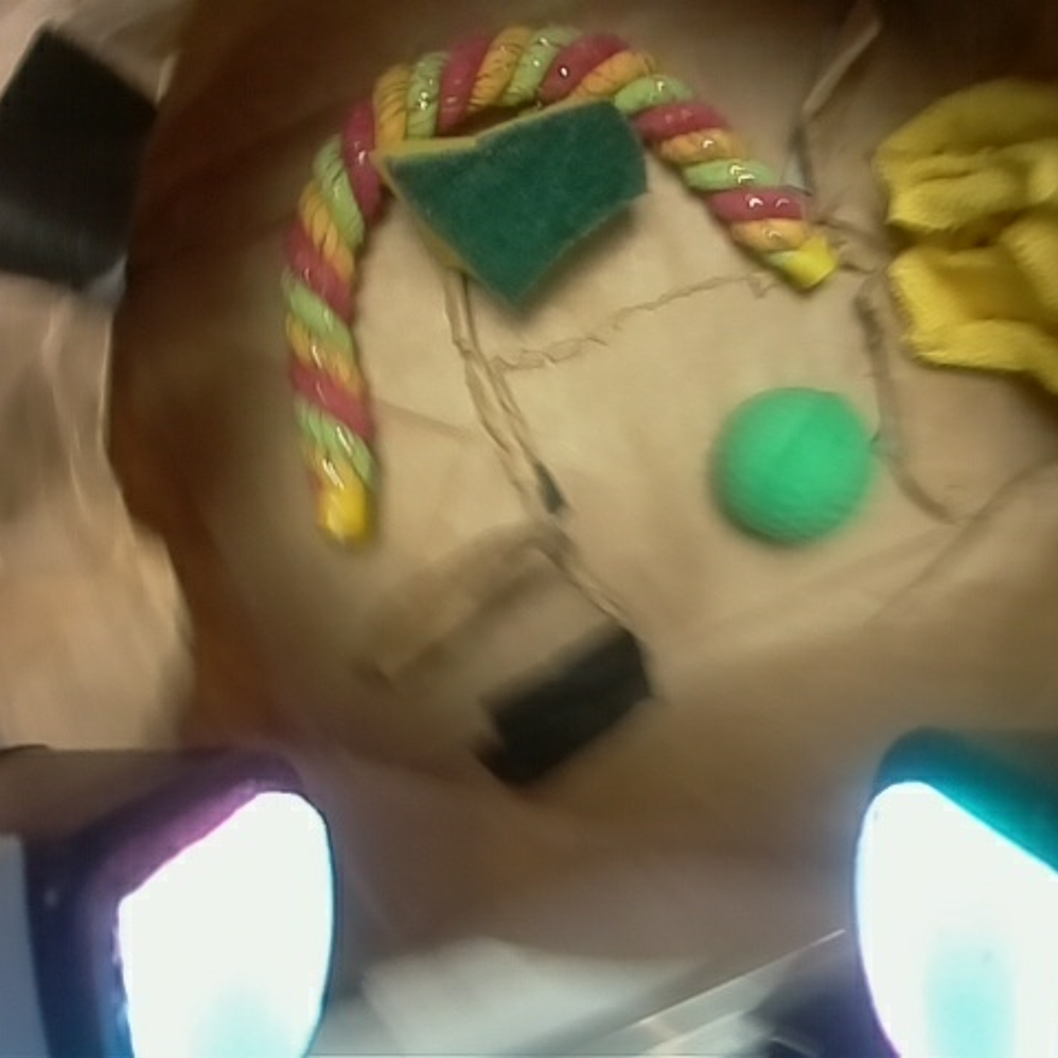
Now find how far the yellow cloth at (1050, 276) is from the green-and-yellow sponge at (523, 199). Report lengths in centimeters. 12.7 cm
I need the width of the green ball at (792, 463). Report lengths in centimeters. 4.1 cm
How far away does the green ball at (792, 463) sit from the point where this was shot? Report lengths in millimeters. 177 mm
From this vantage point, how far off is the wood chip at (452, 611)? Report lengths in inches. 7.3 in
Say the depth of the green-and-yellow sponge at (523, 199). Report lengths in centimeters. 17.0 cm
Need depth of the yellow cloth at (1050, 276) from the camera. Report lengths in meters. 0.167 m
